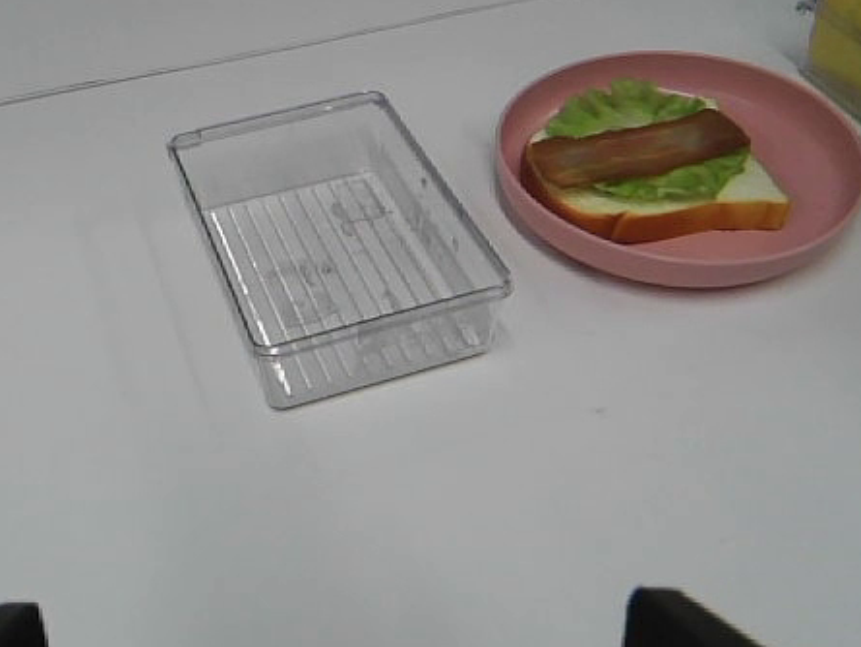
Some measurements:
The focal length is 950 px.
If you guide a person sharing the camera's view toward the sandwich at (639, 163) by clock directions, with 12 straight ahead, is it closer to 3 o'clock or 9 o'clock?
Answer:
3 o'clock.
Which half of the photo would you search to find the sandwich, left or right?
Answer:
Right.
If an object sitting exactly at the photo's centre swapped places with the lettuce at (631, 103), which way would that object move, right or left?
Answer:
Right.
